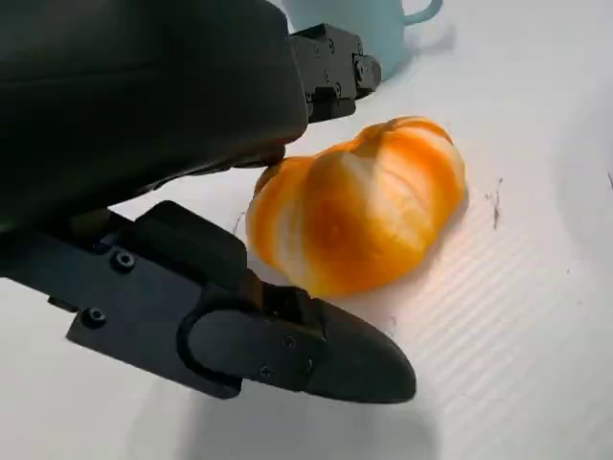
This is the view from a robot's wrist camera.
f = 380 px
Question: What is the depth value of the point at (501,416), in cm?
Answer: 13.1 centimetres

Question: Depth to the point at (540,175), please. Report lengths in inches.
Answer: 7.6 inches

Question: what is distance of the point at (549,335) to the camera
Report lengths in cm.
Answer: 14.2 centimetres

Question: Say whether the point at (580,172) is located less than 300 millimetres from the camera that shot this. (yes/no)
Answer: yes

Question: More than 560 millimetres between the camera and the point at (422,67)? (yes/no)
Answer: no

